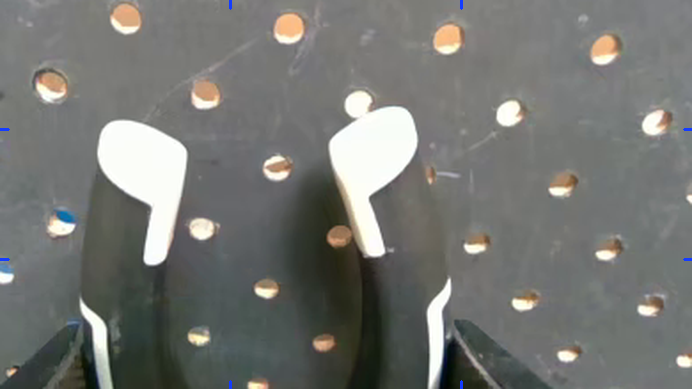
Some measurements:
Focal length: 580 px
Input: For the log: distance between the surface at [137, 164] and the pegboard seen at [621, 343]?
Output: 10.3 centimeters
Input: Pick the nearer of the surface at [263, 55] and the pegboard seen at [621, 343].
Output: The surface at [263, 55]
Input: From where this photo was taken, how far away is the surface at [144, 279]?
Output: 8.3 centimeters
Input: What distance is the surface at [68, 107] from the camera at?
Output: 8.8 centimeters
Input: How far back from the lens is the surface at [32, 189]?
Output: 9.3 centimeters
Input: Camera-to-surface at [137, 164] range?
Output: 7.9 centimeters
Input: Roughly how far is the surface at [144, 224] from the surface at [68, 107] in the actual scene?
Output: 2.6 centimeters
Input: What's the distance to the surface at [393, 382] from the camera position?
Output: 9.6 centimeters
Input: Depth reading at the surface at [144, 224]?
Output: 8.0 centimeters
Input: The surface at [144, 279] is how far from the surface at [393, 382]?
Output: 4.3 centimeters
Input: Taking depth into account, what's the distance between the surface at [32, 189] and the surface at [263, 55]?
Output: 4.7 centimeters
